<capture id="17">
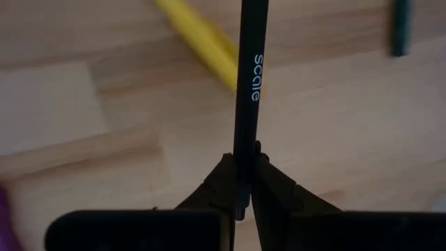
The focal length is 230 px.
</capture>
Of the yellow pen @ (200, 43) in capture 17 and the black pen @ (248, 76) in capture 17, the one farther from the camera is the yellow pen.
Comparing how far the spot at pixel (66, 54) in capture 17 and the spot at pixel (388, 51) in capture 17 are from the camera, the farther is the spot at pixel (388, 51) in capture 17.
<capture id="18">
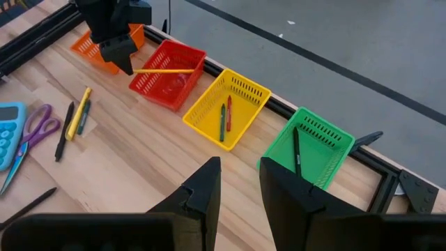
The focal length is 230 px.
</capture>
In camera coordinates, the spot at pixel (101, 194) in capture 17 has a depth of 14.4 centimeters.
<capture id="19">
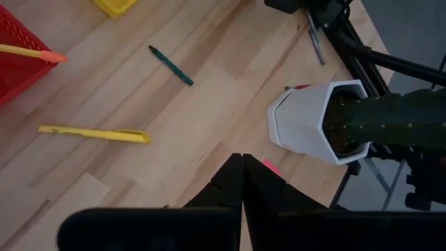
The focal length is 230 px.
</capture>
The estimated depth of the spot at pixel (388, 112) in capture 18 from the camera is 137.6 centimeters.
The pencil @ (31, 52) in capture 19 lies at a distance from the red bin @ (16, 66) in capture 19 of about 5.7 centimeters.
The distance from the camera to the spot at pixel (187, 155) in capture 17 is 15.0 centimeters.
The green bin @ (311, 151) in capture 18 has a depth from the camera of 44.9 centimeters.
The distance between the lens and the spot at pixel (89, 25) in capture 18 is 38.3 centimeters.
